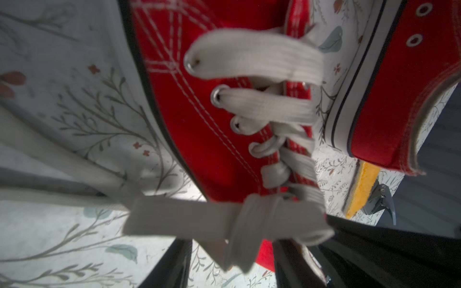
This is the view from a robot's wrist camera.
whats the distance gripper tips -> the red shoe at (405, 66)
18.2 centimetres away.

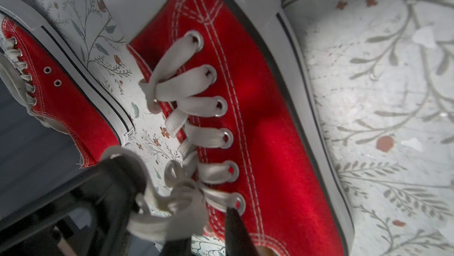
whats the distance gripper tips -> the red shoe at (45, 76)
27.1 centimetres away.

